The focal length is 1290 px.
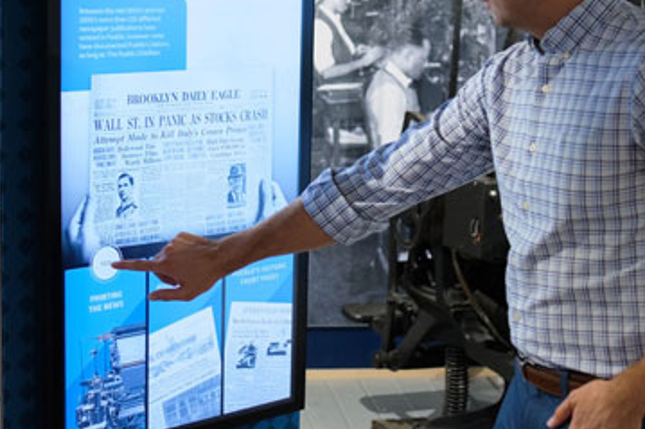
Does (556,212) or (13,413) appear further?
(13,413)

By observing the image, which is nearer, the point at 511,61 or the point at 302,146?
the point at 511,61

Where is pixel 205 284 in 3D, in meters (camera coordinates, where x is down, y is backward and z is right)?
(0.14, -2.65, -0.24)

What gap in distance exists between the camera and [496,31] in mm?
6151

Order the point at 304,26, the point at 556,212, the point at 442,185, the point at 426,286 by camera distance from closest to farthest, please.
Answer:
the point at 556,212, the point at 442,185, the point at 304,26, the point at 426,286

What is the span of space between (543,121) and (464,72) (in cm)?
396

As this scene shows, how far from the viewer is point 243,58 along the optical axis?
10.0 feet

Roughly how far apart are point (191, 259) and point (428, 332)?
281 centimetres

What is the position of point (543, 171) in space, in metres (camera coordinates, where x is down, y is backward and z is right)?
(-0.07, -2.21, 0.38)

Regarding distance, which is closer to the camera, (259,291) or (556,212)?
(556,212)

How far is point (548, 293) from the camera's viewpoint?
2.21m

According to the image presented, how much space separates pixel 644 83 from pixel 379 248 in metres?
4.17

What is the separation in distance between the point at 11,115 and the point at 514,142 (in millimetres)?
1121

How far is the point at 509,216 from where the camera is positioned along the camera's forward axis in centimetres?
235

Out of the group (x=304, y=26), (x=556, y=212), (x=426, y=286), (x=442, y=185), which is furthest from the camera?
(x=426, y=286)

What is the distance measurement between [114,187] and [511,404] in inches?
41.1

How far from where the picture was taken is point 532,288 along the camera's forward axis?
225cm

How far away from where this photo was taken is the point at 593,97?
2.14 metres

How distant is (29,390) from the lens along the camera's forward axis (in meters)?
2.95

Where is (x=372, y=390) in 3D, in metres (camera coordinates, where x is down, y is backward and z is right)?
(0.84, -6.19, 0.24)

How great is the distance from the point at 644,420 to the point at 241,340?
131cm

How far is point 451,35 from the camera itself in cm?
604

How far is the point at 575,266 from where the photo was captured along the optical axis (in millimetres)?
2177
